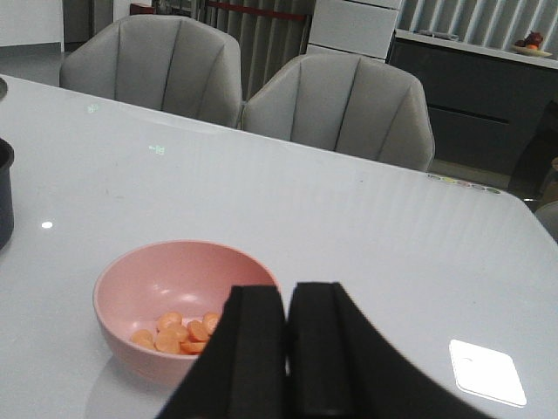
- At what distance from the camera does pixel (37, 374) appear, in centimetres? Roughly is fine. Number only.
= 30
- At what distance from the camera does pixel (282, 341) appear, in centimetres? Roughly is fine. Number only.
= 9
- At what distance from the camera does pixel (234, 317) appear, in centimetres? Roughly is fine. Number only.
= 10
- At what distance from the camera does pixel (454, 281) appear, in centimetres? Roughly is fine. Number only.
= 51
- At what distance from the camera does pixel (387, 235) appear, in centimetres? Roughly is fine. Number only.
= 58
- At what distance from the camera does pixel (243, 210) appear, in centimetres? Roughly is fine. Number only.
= 57
